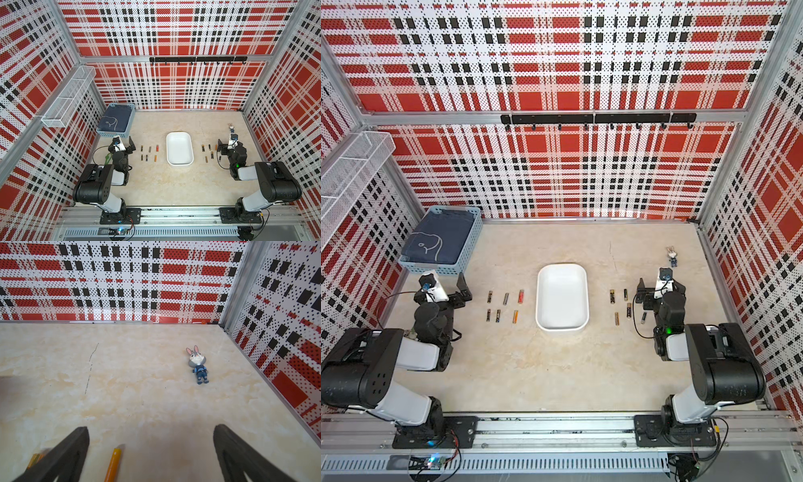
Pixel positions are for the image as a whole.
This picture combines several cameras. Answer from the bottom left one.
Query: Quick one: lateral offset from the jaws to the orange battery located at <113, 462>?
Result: 4.3 cm left.
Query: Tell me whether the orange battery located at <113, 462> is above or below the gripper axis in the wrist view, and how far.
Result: 8.5 cm down.
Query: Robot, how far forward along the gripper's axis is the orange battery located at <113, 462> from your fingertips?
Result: Approx. 3.0 cm.
